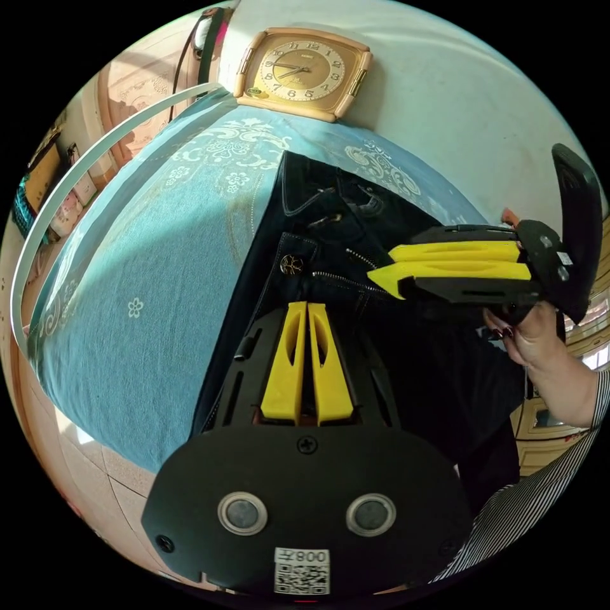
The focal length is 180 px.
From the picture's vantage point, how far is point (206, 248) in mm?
207

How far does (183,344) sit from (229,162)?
340 millimetres

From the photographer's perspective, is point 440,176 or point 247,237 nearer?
point 247,237

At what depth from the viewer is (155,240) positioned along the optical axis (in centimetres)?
18.7

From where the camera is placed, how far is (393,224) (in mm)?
306

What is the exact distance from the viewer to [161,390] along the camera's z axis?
5.80 inches

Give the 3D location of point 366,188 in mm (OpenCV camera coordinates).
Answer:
(122, -250, 307)

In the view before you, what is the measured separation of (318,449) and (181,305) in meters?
0.21

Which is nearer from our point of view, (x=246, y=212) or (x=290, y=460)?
(x=290, y=460)

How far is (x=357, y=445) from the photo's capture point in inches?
1.83

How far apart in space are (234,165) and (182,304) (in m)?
0.28

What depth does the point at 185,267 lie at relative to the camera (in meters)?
0.19

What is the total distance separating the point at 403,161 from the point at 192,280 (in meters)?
0.78

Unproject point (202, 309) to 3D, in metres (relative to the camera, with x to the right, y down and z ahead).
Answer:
(-0.120, -0.001, 0.186)

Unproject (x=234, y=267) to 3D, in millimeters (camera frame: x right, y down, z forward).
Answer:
(-91, -54, 211)

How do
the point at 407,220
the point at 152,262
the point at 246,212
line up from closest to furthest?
the point at 152,262, the point at 246,212, the point at 407,220

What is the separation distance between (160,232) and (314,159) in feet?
1.16

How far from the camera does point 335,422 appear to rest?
6.1 cm

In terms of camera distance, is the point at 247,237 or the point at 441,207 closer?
the point at 247,237

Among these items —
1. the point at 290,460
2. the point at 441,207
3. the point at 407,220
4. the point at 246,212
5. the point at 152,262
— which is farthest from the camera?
the point at 441,207

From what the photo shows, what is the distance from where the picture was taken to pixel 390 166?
1.390ft

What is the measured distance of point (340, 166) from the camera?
0.34m

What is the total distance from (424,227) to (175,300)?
19.54 inches
